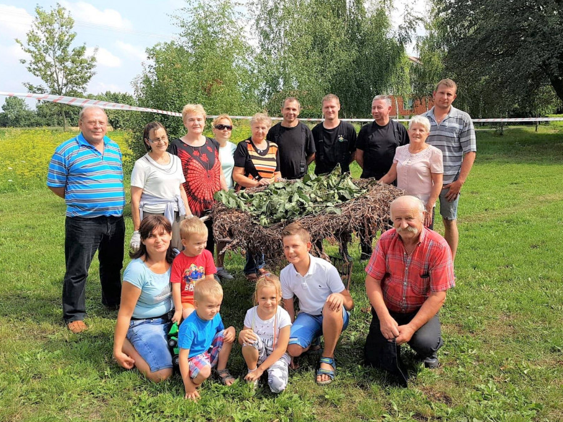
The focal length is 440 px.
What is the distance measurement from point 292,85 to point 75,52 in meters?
14.4

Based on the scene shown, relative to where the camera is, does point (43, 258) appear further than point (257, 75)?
No

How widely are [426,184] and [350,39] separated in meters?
21.7

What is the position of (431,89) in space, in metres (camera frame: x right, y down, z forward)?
(8.52, -6.92, 25.33)

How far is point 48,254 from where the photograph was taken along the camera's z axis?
21.0 ft

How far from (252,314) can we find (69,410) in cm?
138

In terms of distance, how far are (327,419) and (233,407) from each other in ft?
2.06

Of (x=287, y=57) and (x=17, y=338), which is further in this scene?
(x=287, y=57)

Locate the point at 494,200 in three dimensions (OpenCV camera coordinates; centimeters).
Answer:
(460, -23, 962)

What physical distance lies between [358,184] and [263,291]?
74.9 inches

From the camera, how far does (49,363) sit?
352 centimetres

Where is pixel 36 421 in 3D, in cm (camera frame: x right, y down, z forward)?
(-158, 135, 285)

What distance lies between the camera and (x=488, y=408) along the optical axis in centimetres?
292

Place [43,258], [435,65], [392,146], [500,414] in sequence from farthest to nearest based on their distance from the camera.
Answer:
1. [435,65]
2. [43,258]
3. [392,146]
4. [500,414]

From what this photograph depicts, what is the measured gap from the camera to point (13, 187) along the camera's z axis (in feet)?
39.0

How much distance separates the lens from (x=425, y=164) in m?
4.45

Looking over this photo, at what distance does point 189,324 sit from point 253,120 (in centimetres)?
237

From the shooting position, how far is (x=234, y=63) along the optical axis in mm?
15162

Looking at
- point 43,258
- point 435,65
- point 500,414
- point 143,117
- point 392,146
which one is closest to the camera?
point 500,414

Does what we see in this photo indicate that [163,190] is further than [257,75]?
No

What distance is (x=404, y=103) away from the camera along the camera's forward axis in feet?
84.7

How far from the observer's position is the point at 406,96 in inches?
995

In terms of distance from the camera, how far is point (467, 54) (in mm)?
18047
